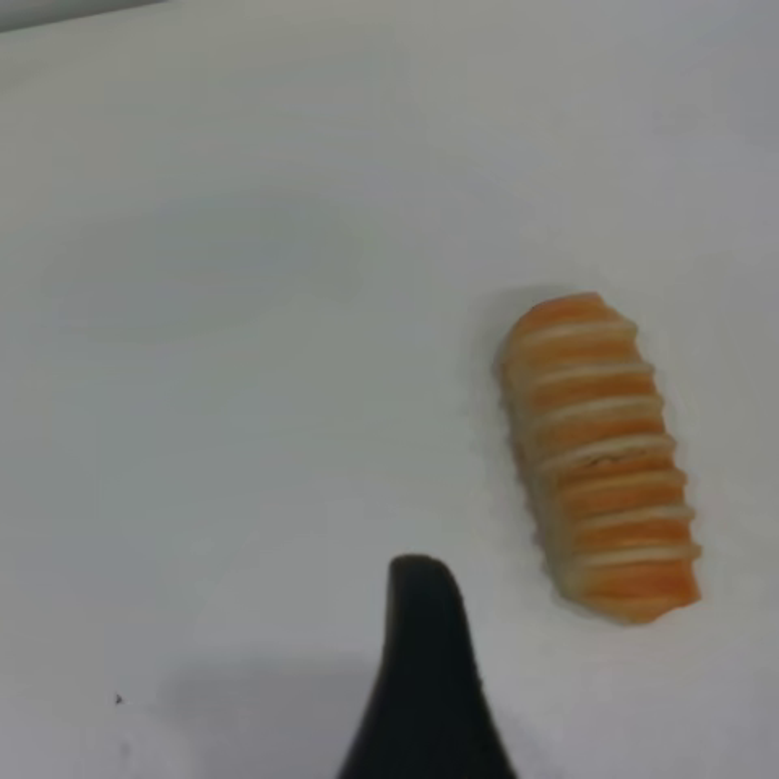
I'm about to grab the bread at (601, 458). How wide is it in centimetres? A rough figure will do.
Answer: 6 cm
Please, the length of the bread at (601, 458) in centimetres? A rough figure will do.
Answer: 15 cm
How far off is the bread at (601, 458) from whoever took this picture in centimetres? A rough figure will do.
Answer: 42 cm
